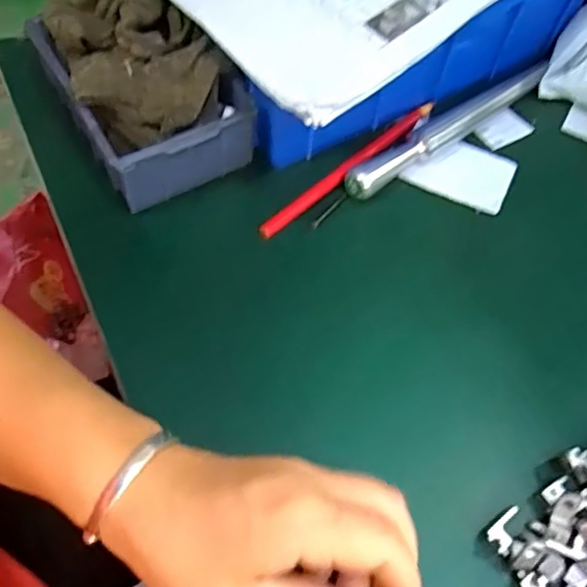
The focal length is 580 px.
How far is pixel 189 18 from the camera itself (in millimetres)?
352

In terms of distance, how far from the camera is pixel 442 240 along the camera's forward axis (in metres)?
0.38

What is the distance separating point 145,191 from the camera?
0.36 metres

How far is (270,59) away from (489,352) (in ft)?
0.69

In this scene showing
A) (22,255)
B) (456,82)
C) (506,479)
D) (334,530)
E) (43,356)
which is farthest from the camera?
(22,255)

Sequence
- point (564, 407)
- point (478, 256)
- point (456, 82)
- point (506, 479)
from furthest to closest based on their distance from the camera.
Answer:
point (456, 82), point (478, 256), point (564, 407), point (506, 479)

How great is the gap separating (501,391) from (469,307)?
2.16 inches

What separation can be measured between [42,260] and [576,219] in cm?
67.9

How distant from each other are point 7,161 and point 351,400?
1.29 meters

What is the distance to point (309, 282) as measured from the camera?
36.1 cm

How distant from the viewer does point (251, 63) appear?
32.9 centimetres

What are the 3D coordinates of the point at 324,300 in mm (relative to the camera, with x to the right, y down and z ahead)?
(19, 4, 359)

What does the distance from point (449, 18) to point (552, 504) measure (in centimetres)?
26.9

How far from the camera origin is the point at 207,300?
1.179 feet

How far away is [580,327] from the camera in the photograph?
0.36m

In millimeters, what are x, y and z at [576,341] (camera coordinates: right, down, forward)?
(174, 29, 358)

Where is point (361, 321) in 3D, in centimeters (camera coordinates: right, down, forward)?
(4.1, 1.7, 35.5)

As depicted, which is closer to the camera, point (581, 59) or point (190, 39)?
point (190, 39)

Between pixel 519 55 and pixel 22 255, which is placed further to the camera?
pixel 22 255

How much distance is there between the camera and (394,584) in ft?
0.75

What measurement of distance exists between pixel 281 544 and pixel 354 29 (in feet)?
0.91

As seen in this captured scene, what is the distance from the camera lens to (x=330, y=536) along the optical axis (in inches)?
8.77
